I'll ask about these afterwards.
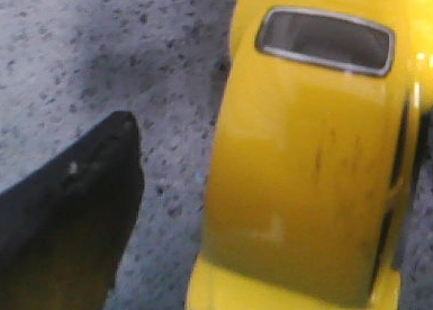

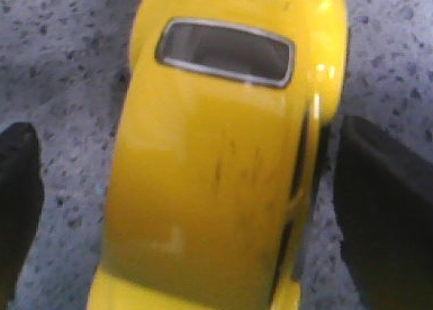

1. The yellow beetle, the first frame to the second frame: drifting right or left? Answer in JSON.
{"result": "left"}
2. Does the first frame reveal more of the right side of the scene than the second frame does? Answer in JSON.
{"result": "no"}
